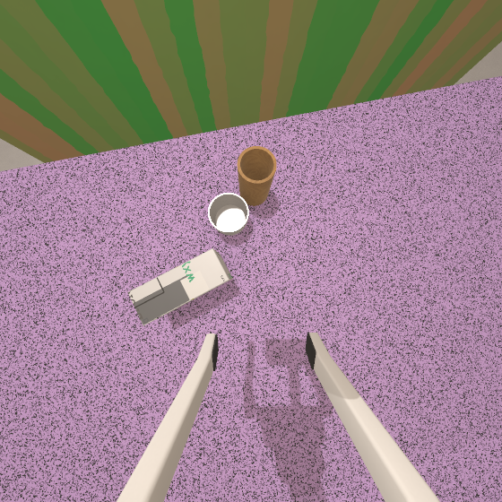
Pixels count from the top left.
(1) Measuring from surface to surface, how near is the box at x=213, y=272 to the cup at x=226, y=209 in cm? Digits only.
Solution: 3
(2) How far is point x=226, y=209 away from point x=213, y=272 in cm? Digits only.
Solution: 13
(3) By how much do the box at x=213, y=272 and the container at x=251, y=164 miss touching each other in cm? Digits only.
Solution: 10
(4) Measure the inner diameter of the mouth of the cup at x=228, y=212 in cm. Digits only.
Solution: 6
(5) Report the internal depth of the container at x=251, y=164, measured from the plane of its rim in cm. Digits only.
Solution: 8
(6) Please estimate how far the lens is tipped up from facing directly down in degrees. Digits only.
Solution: 7
